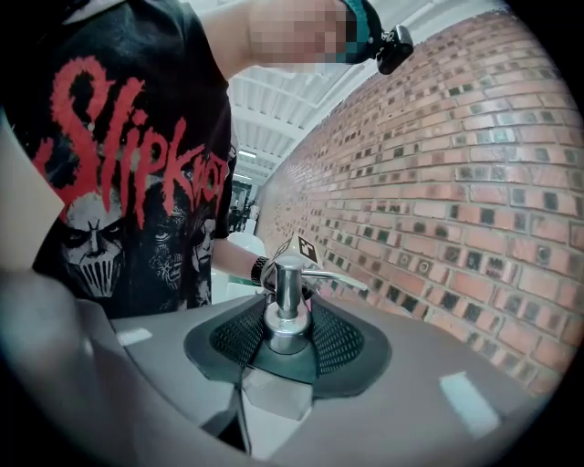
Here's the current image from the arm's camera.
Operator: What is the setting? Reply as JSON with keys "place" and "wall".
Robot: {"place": "indoors", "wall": "brick"}
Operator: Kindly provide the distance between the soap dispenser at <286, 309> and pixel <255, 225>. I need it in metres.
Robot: 4.13
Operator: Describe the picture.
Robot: A gripper's fingers are around a shiny metal pump dispenser, with a person in a black Slipknot shirt on the left and a brick wall on the right.
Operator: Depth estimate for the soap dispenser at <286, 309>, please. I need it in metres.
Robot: 0.09
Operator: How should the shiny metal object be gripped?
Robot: Close the fingers firmly around its upright metal body, keeping clear of the thin spout.
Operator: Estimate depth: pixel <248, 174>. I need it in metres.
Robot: 4.42
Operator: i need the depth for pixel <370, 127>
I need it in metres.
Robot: 0.65
